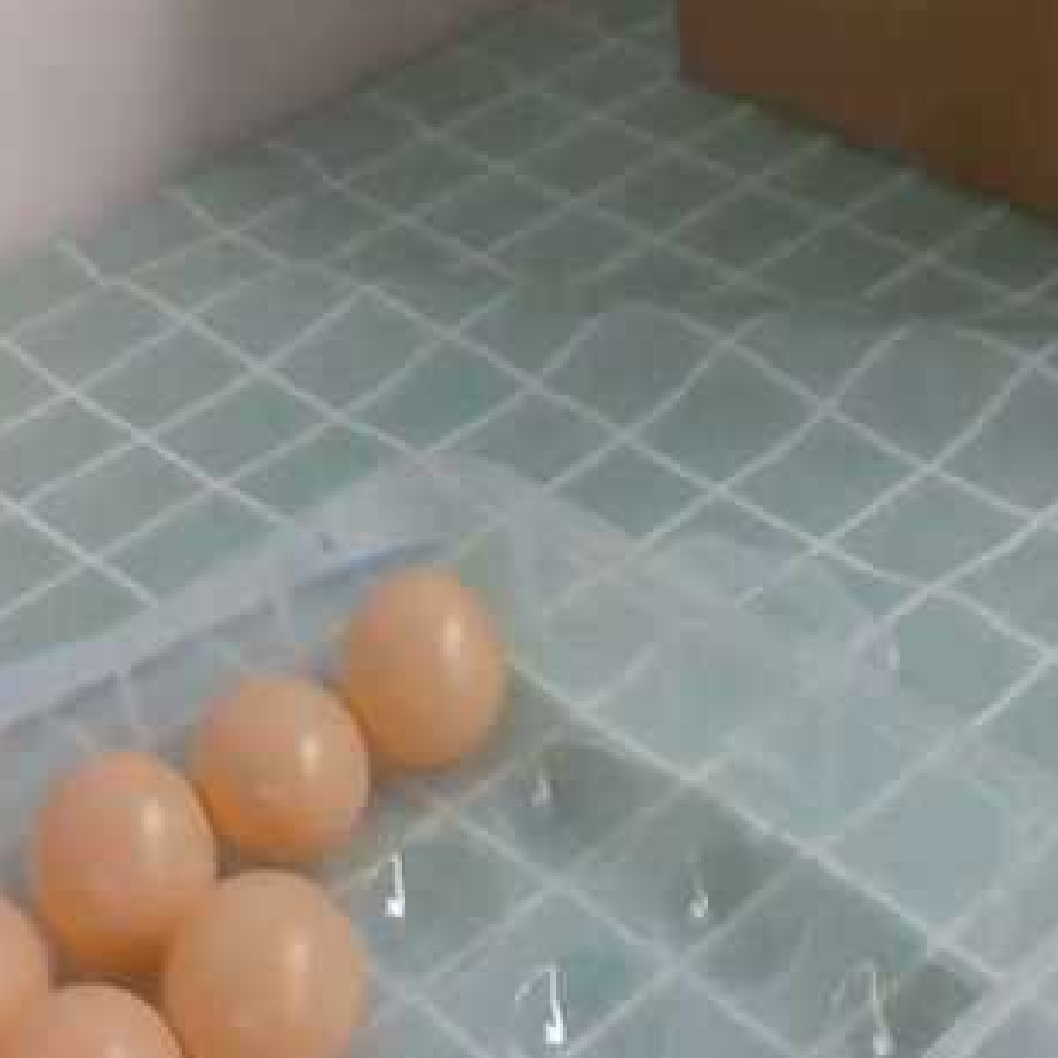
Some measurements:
Query: If the camera were level and pointing due south, would the orange-tan egg at pixel (125,857) be toward the west or east?
A) west
B) east
Result: B
Query: A vertical line starts at the photo's centre and slides sideways. To cross the orange-tan egg at pixel (125,857) before reaching a side edge, which way should it slide, right or left?
A) right
B) left
Result: B
